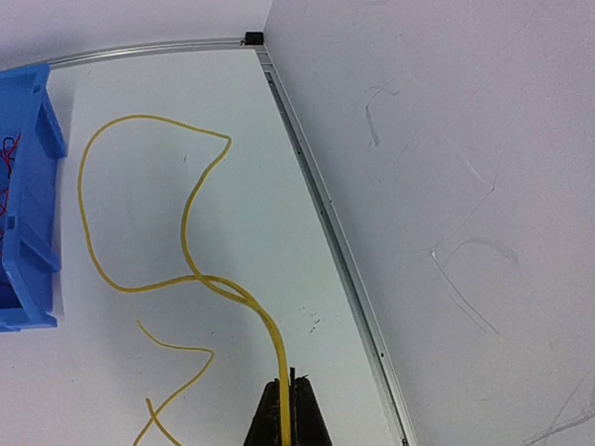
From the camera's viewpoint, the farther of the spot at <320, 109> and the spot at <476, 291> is the spot at <320, 109>.
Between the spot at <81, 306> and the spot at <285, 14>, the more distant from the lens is the spot at <285, 14>.
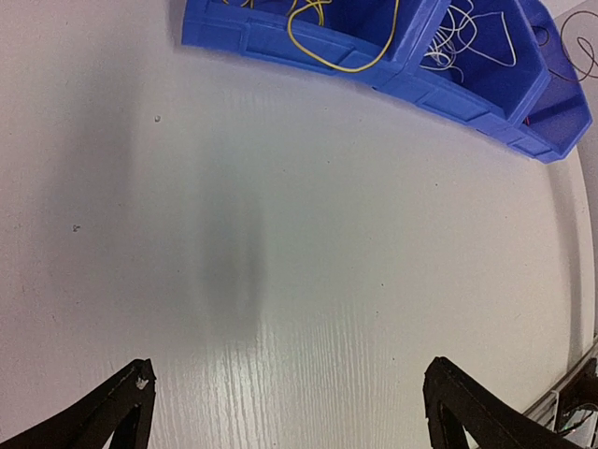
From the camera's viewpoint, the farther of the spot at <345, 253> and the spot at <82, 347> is the spot at <345, 253>.
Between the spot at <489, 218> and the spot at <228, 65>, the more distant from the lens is the spot at <489, 218>.
